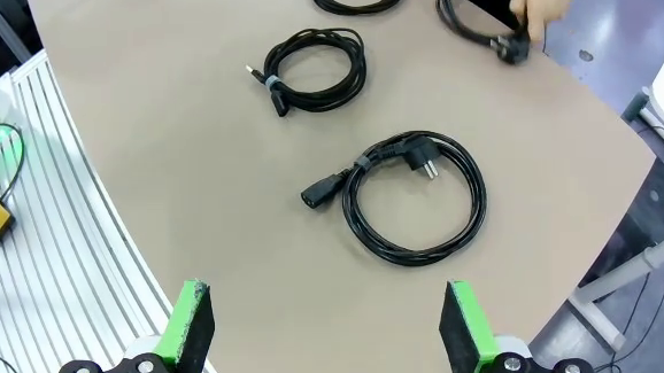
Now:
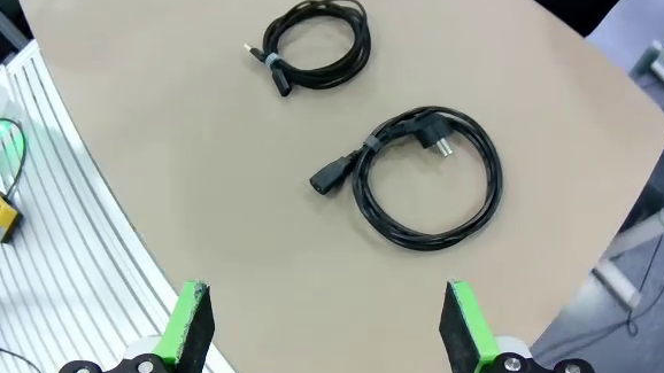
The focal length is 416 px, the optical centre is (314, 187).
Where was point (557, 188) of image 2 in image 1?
[540, 212]
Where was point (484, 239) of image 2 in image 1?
[467, 257]
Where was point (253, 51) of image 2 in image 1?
[254, 72]
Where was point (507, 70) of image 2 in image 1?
[494, 101]
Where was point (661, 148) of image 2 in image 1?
[642, 178]
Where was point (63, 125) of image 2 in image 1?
[63, 135]
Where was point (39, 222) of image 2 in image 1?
[31, 226]
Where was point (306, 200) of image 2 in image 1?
[296, 213]
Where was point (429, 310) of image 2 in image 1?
[411, 324]
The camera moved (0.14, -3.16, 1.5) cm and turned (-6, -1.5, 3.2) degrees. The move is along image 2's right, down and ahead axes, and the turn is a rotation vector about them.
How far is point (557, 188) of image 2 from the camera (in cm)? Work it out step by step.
In image 1: (540, 212)
Lens distortion: too large to triangulate
Estimated depth ≈ 40.0 cm
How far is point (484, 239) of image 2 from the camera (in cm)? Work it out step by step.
In image 1: (467, 257)
Lens distortion: too large to triangulate
Estimated depth ≈ 39.4 cm
